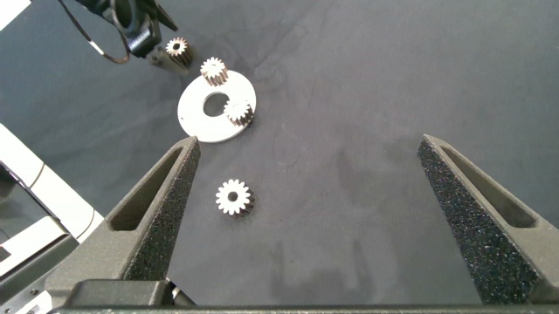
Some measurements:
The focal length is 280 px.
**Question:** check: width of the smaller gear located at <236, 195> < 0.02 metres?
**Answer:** nope

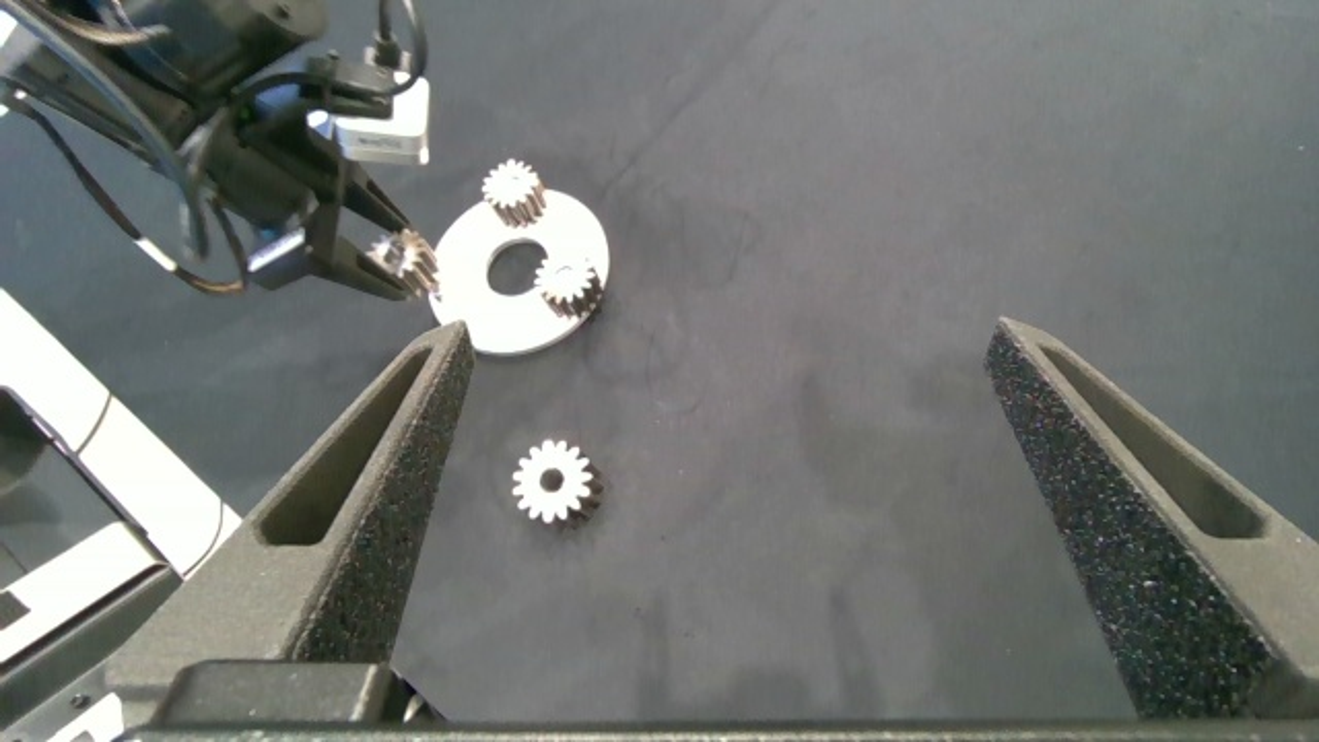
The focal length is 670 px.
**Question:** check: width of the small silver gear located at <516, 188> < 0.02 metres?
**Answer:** nope

